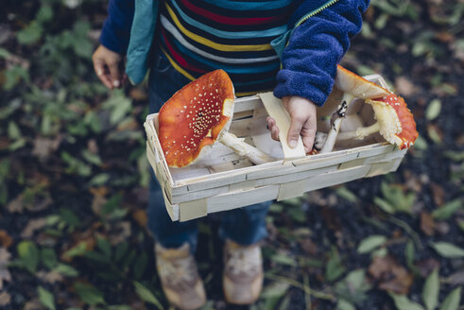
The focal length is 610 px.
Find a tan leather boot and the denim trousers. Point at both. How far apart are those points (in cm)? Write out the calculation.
Tan leather boot: at (242, 273), depth ≈ 120.5 cm
Denim trousers: at (158, 215), depth ≈ 113.4 cm
Offset in the image plane ≈ 20.0 cm
Depth offset = 120.5 - 113.4 = 7.1 cm
Distance = √(offset in the image plane² + depth offset²) = √(20.0² + 7.1²) = 21.2 cm
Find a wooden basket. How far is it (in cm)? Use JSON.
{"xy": [270, 177], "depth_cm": 81.7}
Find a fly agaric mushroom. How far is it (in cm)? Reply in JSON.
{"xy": [201, 122], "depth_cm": 83.3}
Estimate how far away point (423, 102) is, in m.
1.573
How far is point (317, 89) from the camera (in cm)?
82.2
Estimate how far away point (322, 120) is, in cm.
93.3
